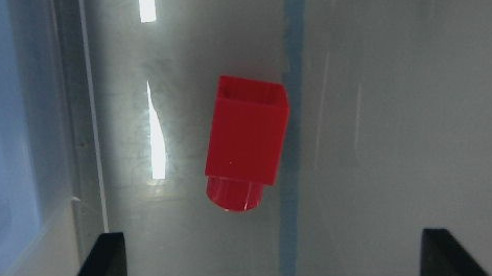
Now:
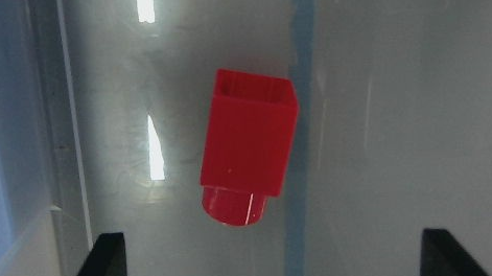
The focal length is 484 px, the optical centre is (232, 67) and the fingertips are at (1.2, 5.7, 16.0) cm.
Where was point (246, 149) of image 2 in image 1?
[245, 144]
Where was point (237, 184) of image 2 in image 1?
[237, 174]
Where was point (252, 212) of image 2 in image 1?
[250, 199]
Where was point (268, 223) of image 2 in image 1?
[265, 212]
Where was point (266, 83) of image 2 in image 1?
[263, 87]
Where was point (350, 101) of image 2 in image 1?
[338, 105]
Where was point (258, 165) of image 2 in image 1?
[255, 158]
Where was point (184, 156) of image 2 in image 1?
[190, 151]
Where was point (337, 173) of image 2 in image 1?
[327, 168]
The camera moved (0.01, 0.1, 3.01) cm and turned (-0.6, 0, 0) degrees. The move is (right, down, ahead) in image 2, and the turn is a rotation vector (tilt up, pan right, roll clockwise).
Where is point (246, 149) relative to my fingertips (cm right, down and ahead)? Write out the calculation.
Match in image 1: (245, 144)
Lens distortion: small
Without the rotation = (245, 144) rotated by (0.6, 0, 0) degrees = (245, 139)
Shift in y = 139 - 149 = -10 px
Pixels from centre = 139 - 67 = 72 px
Depth = (focal length * move down - pixels from centre * move ahead) / shift = (484 * 0.1 - 72 * 3.01) / (-10) = (48.4 - 216.72) / (-10) = -168.32 / (-10) = 16.8 cm
Right of the camera = (x - centre x) * depth / focal length = (246 - 232) * 16.8 / 484 = 0.5 cm
Down from the camera = (y - centre y) * depth / focal length = (149 - 67) * 16.8 / 484 = 2.8 cm
Offset = (right, down, depth) - fingertips = (0.5, 2.8, 16.8) - (1.2, 5.7, 16.0) = (-0.7, -2.9, 0.8) cm
Between the fingers? no
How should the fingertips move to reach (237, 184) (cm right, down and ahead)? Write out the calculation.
Match in image 1: (237, 174)
Lens distortion: small
Without the rotation = (237, 174) rotated by (0.6, 0, 0) degrees = (237, 169)
Shift in y = 169 - 184 = -15 px
Pixels from centre = 169 - 67 = 102 px
Depth = (focal length * move down - pixels from centre * move ahead) / shift = (484 * 0.1 - 102 * 3.01) / (-15) = (48.4 - 307.02) / (-15) = -258.62 / (-15) = 17.2 cm
Right of the camera = (x - centre x) * depth / focal length = (237 - 232) * 17.2 / 484 = 0.2 cm
Down from the camera = (y - centre y) * depth / focal length = (184 - 67) * 17.2 / 484 = 4.2 cm
Offset = (right, down, depth) - fingertips = (0.2, 4.2, 17.2) - (1.2, 5.7, 16.0) = (-1.0, -1.5, 1.2) cm
Between the fingers? maybe
